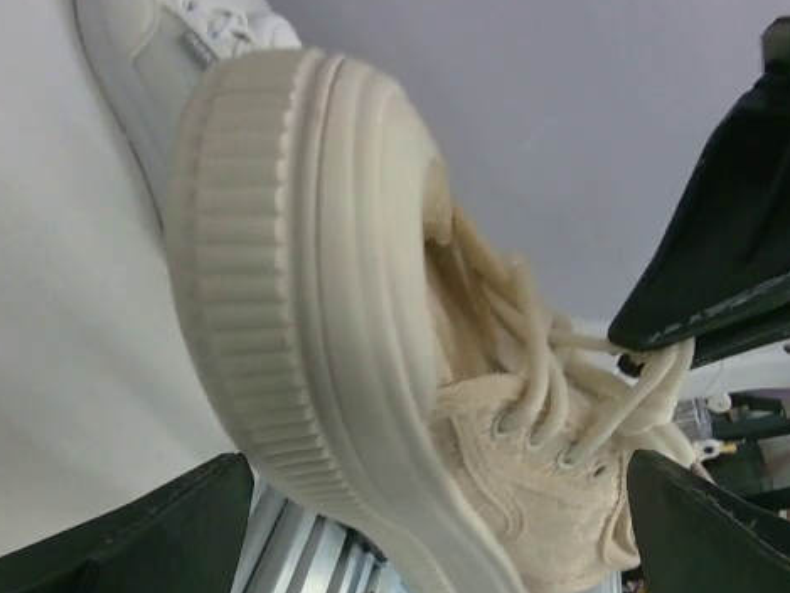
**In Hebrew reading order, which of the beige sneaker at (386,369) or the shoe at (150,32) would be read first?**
the beige sneaker

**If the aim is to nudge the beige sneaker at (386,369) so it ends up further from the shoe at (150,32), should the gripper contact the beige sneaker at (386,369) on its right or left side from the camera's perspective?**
left

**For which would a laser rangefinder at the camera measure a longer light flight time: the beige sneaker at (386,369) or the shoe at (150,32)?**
the shoe

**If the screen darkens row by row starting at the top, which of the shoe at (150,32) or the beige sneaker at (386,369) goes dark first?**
the shoe

